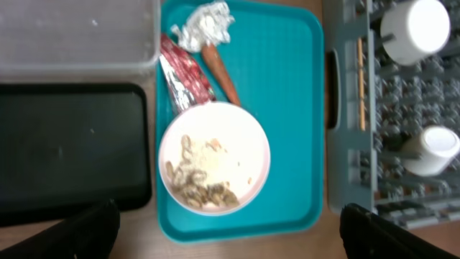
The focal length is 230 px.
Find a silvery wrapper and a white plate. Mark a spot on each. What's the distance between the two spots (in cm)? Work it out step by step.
Silvery wrapper: at (210, 21), depth ≈ 36.8 cm
White plate: at (216, 119), depth ≈ 39.7 cm
Offset across the image ≈ 15.5 cm
Depth offset = 39.7 - 36.8 = 2.9 cm
Distance = √(offset across the image² + depth offset²) = √(15.5² + 2.9²) = 15.8 cm
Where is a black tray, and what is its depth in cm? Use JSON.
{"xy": [74, 136], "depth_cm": 35.1}
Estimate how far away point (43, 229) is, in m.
0.342
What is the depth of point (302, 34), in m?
0.446
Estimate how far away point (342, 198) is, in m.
0.433
